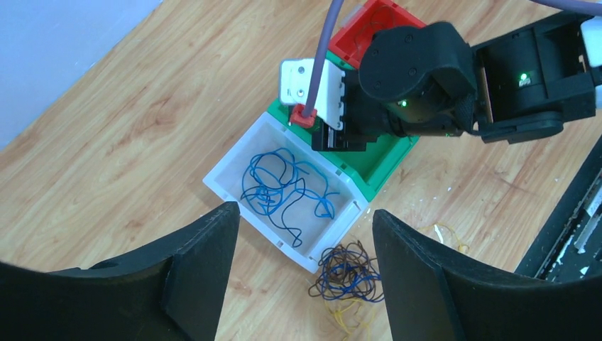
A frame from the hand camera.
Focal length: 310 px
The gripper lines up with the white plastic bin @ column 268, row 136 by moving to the left.
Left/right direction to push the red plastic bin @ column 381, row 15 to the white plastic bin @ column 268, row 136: left.
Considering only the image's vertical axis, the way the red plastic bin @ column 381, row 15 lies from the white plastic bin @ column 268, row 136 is up.
